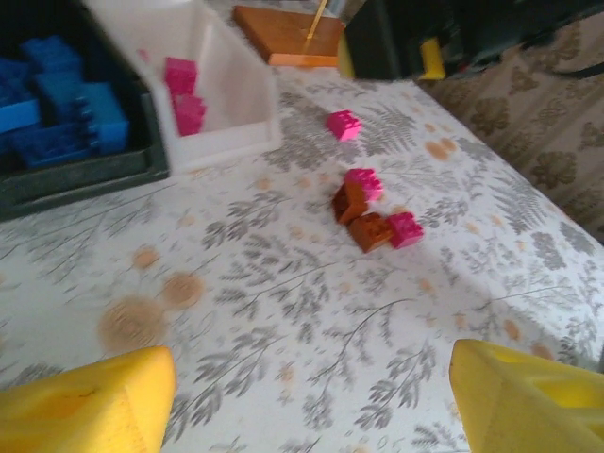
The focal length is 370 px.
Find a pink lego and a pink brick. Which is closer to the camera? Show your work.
Pink lego: pixel (344, 126), depth ≈ 45.0 cm
Pink brick: pixel (179, 75), depth ≈ 37.5 cm
Comparison: 37.5 < 45.0
Answer: pink brick
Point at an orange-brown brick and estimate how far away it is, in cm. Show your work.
Location: (370, 230)
Endpoints: (356, 242), (384, 220)
Size in the image = √((384 - 356)² + (242 - 220)²) = 36 px
Actual size ≈ 3.7 cm
Distance from the camera = focal length × actual size / size in the image = 370 × 3.7 / 36 = 38.0 cm
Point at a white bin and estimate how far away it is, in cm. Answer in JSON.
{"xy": [181, 28], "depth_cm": 39.1}
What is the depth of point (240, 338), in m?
0.268
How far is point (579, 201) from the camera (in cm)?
60.7
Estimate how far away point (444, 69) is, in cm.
27.7
